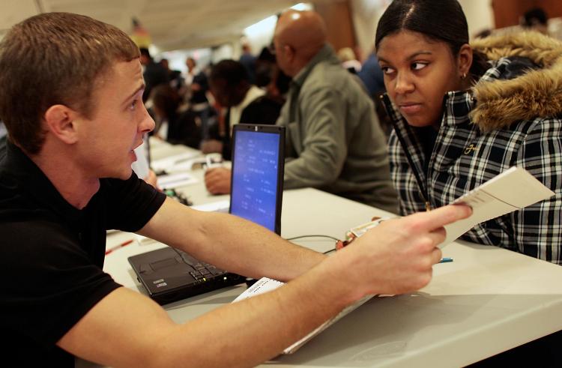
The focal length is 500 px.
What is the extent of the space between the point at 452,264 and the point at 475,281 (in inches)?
4.3

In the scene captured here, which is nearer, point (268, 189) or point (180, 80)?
point (268, 189)

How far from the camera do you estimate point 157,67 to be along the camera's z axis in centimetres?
545

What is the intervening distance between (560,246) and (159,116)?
442cm

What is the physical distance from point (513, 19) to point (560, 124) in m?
6.51

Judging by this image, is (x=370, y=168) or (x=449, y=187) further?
(x=370, y=168)

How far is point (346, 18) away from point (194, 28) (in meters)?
4.34

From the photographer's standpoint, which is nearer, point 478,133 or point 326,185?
point 478,133

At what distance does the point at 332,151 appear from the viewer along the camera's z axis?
2.13 meters

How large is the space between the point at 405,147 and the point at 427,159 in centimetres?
8

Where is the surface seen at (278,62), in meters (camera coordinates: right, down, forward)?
(-0.01, -0.67, 2.73)

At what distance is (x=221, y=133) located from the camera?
3.90 metres

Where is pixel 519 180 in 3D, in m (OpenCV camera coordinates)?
(0.34, -0.01, 0.72)

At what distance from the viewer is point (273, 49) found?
3.14 metres

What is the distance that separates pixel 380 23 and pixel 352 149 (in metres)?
0.93

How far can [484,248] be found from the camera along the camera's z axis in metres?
1.20

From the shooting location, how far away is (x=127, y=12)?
8.70 metres

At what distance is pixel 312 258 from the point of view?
1088 millimetres

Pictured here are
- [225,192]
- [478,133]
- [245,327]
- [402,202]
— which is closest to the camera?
[245,327]

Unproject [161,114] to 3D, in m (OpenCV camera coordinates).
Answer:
(-1.20, -0.70, 4.98)

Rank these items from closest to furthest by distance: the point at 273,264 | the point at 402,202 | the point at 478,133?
the point at 273,264
the point at 478,133
the point at 402,202

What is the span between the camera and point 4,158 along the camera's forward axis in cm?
89

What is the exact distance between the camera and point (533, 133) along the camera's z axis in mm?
1161
